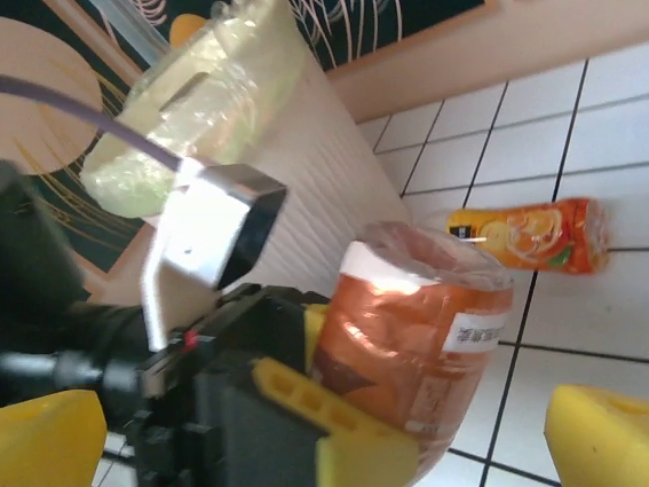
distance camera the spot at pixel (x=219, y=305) 0.214 meters
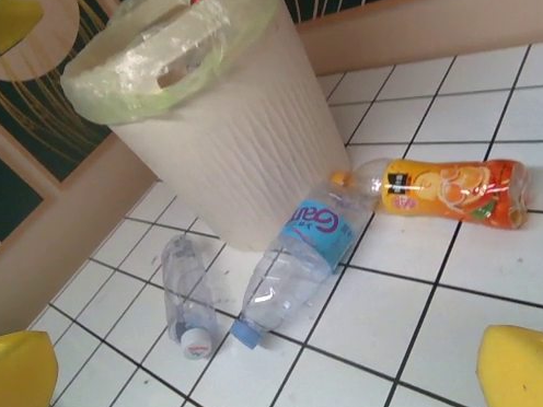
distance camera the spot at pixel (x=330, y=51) 0.789 meters
